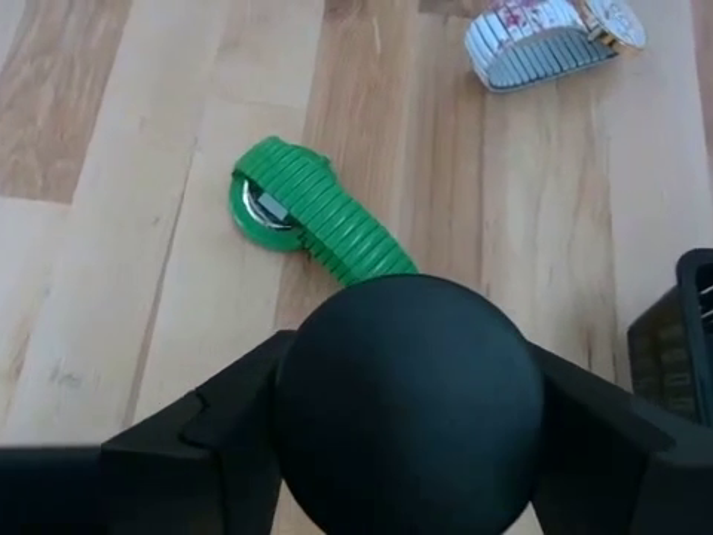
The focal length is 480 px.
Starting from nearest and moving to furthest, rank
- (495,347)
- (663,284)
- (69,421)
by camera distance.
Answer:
(495,347) < (69,421) < (663,284)

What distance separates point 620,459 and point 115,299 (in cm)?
17.2

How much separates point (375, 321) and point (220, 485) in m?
0.033

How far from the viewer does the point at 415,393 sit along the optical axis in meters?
0.074

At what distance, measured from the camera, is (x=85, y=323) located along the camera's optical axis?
177mm

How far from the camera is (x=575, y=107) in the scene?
0.215 metres

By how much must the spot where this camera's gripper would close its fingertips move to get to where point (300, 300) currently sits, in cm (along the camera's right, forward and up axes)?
(-3.1, 7.5, 0.6)

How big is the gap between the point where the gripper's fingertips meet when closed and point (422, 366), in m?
0.034

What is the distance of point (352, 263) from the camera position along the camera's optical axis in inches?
6.35

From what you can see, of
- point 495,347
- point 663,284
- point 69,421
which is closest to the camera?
point 495,347

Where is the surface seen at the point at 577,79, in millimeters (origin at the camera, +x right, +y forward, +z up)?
(100, 219, 85)

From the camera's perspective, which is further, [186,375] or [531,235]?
[531,235]

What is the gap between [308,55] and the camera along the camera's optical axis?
21.6cm

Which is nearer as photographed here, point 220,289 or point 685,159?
point 220,289

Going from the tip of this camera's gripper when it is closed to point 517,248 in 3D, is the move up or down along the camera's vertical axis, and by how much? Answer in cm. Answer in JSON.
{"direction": "up", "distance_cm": 2.7}

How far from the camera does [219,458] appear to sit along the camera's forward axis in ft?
0.194

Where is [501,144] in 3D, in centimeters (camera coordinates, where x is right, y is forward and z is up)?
(6.2, 20.7, 5.2)

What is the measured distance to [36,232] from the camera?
0.611ft

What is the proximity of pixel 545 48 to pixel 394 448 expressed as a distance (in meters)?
0.185

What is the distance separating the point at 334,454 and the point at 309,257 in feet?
0.397

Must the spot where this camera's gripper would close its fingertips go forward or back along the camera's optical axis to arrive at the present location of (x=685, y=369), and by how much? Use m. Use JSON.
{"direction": "forward", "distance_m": 0.026}

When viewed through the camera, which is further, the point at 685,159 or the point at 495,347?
the point at 685,159

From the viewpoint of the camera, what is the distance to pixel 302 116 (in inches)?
8.14

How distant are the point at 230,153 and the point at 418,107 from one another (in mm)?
83

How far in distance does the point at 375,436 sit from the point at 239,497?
0.069 ft

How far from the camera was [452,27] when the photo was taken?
224mm

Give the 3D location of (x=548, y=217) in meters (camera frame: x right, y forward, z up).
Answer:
(0.079, 0.199, 0.020)
